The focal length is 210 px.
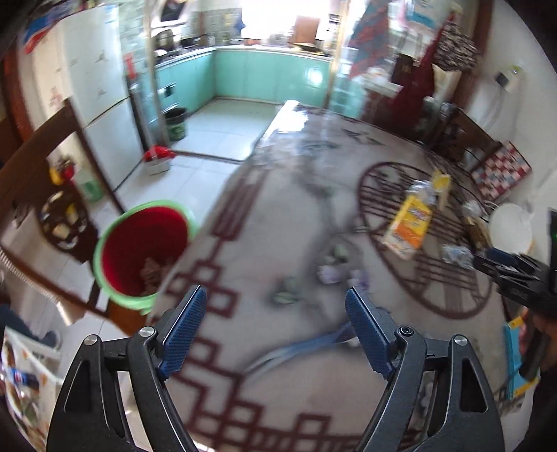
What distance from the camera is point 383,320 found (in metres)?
0.08

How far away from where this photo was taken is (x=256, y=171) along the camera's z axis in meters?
0.41

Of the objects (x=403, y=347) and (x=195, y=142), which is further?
(x=195, y=142)

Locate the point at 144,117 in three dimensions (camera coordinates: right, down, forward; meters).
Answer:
(-0.896, -0.766, 1.122)

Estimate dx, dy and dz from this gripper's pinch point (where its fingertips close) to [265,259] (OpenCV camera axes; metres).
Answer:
(-0.013, 0.008, 0.169)

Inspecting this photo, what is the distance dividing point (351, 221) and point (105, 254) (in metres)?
0.51

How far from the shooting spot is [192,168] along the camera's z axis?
1.54 meters

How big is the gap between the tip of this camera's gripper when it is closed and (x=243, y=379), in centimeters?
16.0

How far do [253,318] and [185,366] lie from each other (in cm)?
10.7

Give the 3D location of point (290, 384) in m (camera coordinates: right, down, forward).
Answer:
(0.019, 0.182, 0.201)

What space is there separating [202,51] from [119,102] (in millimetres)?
1312

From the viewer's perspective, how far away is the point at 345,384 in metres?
0.20

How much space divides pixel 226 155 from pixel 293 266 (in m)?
1.58

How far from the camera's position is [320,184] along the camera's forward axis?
40.6 cm

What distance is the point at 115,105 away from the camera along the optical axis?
103.2 centimetres

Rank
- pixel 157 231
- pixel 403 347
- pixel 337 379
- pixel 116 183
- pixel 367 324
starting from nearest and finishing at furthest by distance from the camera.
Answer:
1. pixel 403 347
2. pixel 367 324
3. pixel 337 379
4. pixel 157 231
5. pixel 116 183

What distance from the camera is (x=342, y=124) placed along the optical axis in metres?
0.60

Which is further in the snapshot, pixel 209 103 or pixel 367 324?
pixel 209 103

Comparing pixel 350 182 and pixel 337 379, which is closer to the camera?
pixel 337 379

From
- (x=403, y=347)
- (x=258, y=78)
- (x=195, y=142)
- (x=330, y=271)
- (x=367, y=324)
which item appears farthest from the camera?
(x=258, y=78)

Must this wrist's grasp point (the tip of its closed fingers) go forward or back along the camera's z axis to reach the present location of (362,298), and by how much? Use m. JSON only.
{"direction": "back", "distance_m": 0.034}

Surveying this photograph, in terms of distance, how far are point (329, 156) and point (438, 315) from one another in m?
0.41

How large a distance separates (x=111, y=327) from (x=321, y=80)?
296.9 cm

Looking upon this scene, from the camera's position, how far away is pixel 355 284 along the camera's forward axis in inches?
11.23

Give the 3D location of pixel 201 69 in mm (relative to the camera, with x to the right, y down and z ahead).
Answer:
(-853, -1868, 1881)

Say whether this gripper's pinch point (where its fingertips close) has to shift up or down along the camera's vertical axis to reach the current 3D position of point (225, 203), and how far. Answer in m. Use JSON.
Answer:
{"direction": "up", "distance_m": 0.078}

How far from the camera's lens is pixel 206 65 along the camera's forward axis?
75.51 inches
